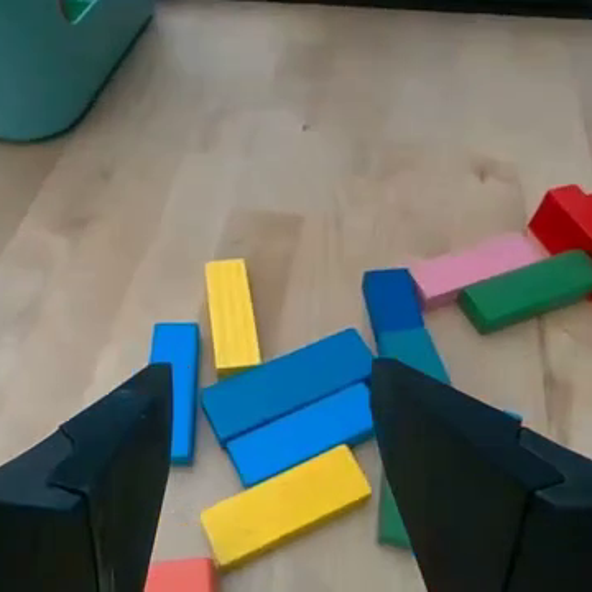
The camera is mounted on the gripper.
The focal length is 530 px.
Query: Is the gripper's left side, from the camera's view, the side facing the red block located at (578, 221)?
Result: no
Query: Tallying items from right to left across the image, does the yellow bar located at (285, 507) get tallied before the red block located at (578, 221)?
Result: no
